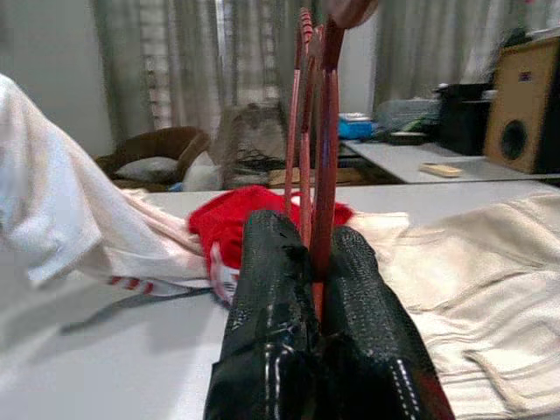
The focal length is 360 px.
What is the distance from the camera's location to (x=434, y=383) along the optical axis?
5.7cm

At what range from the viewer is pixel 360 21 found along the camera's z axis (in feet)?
0.201

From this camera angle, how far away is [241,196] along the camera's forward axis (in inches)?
18.46

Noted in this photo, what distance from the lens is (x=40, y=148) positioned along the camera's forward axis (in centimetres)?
29.1

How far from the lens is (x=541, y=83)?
2.854 feet

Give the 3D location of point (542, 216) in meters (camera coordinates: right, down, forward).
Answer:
(0.306, 0.010, 0.404)

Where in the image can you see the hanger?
(318,131)

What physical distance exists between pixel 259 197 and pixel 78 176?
215mm

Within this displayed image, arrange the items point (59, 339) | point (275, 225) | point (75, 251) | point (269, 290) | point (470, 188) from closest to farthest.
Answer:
point (269, 290), point (275, 225), point (75, 251), point (59, 339), point (470, 188)

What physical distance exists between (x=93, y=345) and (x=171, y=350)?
81mm

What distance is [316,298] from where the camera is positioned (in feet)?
0.245

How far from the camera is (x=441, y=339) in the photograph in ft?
1.007

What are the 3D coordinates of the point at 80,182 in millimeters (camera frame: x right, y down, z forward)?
(-175, -22, 319)

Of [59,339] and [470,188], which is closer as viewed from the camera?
[59,339]

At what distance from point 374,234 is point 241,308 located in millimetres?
483

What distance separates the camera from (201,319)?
1.270 feet

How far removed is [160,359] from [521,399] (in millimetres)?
299

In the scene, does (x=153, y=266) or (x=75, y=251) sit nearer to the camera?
(x=75, y=251)
